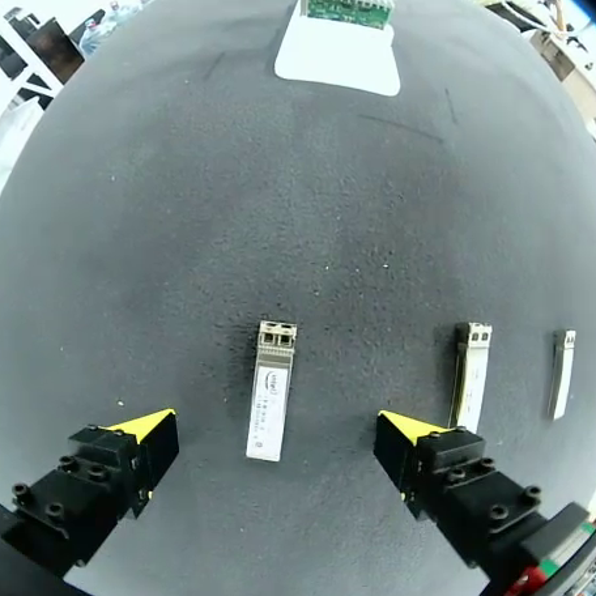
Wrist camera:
The span of the small silver module seen at [276, 337] from edge to edge is 0.013 m.
Measured from the camera, the small silver module seen at [276, 337] is 0.104 m away.
